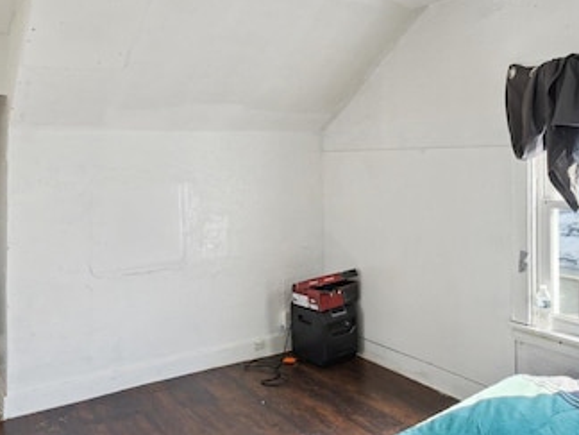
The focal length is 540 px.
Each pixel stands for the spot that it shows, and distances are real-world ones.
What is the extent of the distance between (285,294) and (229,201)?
81 centimetres

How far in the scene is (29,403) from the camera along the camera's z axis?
10.0ft

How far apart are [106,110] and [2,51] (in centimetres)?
66

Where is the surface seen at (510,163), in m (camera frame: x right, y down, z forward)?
(1.14, -0.28, 2.79)

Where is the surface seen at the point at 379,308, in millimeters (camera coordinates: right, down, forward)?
(606, 601, 3689)

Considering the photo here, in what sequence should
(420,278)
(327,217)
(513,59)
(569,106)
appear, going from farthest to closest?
(327,217), (420,278), (513,59), (569,106)

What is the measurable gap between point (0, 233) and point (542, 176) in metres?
2.98

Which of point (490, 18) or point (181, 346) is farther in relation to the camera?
point (181, 346)

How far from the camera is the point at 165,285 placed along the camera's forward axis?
350 centimetres

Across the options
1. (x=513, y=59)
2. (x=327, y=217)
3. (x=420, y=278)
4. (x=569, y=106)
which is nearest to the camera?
(x=569, y=106)

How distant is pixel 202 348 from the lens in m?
3.66

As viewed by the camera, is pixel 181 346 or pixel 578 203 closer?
pixel 578 203

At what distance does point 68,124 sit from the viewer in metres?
3.08

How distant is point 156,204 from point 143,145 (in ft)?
1.24

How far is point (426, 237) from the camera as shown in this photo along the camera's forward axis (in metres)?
3.30

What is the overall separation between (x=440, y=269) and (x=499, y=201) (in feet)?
1.90

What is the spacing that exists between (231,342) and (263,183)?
3.65 feet

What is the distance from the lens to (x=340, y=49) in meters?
3.32

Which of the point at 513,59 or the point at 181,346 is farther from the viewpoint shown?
the point at 181,346

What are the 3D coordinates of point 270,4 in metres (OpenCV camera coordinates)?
(-0.10, -1.14, 2.83)

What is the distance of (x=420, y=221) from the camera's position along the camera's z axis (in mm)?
3327

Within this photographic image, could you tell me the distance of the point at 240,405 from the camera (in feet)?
10.3

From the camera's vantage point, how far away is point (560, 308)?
8.95 ft
